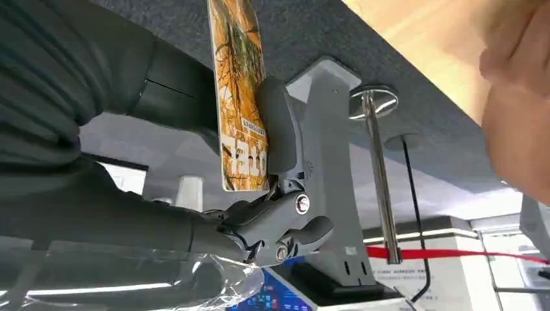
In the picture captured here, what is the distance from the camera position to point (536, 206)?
2.683 metres

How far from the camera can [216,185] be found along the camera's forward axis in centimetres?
302.7

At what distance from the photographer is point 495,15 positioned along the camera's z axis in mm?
246

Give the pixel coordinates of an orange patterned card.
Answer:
(240, 97)

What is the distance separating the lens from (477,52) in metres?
0.286
